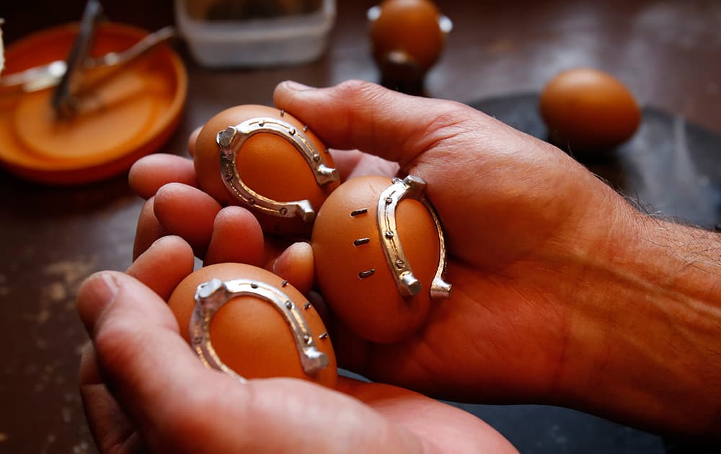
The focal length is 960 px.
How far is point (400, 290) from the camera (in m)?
0.326
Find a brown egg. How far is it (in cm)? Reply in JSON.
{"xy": [256, 325], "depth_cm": 30.2}
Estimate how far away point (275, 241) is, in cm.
37.0
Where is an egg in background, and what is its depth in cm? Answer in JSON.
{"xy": [588, 110], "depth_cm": 46.9}
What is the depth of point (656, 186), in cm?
48.2
